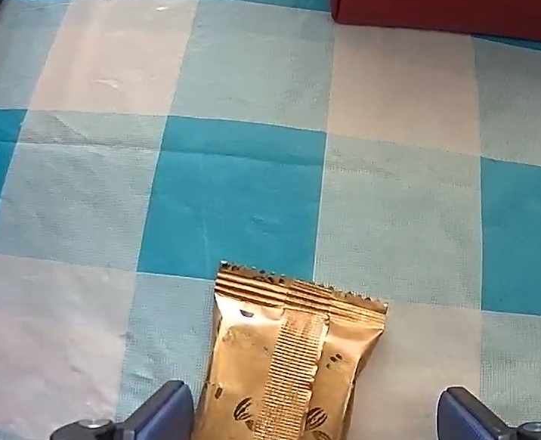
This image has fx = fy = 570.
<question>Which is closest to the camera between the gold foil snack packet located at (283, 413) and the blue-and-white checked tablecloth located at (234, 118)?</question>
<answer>the gold foil snack packet</answer>
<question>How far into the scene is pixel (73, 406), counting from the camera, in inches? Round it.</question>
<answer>6 inches</answer>
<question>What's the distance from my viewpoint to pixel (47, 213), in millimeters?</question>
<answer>177 millimeters</answer>
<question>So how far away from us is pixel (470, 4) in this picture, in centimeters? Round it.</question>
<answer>19 centimeters</answer>
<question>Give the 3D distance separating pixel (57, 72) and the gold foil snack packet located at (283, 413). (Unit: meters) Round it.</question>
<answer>0.15 meters</answer>
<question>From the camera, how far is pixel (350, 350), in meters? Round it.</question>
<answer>0.15 meters</answer>
